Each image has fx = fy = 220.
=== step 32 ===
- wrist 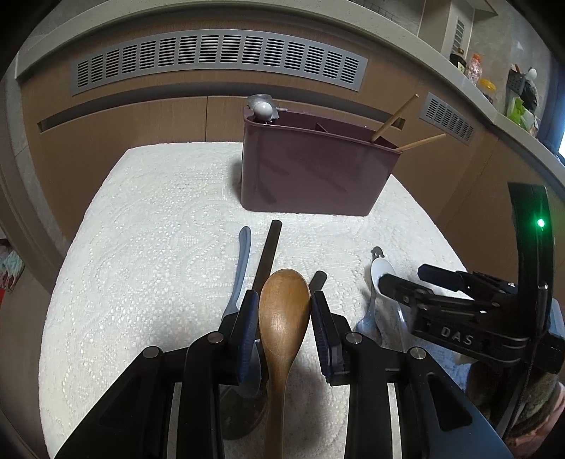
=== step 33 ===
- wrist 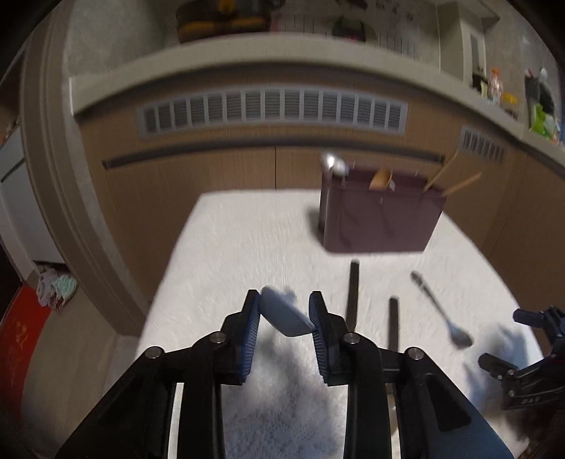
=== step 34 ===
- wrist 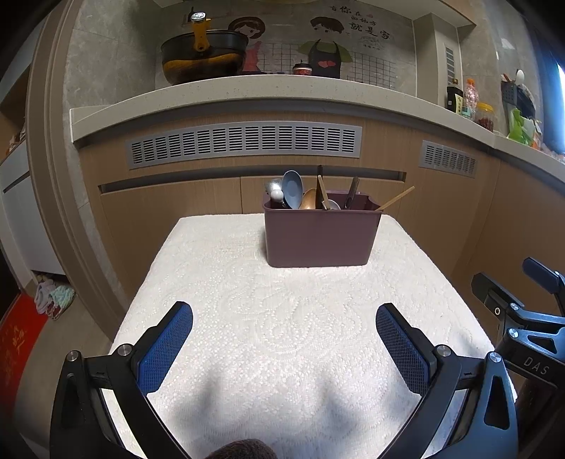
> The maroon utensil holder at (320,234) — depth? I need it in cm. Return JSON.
{"result_cm": 31.6}
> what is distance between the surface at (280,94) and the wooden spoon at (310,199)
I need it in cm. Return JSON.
{"result_cm": 23.1}
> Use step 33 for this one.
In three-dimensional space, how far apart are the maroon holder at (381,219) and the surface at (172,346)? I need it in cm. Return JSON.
{"result_cm": 27.8}
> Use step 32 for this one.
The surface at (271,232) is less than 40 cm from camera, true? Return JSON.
{"result": true}
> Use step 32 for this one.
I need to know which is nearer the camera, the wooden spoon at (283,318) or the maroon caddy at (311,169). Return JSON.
{"result": "wooden spoon"}
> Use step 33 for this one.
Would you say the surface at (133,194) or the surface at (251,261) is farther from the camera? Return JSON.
{"result": "surface at (133,194)"}
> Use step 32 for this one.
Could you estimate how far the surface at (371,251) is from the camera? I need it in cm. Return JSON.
{"result_cm": 23.4}
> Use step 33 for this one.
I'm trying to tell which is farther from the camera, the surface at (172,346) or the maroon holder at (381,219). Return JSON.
{"result": "maroon holder at (381,219)"}
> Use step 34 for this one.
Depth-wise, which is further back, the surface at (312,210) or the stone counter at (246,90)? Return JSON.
{"result": "stone counter at (246,90)"}
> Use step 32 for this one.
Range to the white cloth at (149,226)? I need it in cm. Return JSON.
{"result_cm": 19.8}
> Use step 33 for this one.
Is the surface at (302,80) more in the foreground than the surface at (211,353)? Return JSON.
{"result": false}
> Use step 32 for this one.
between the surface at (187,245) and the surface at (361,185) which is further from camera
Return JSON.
{"result": "surface at (361,185)"}
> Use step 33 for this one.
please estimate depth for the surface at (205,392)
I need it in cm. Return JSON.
{"result_cm": 4.9}
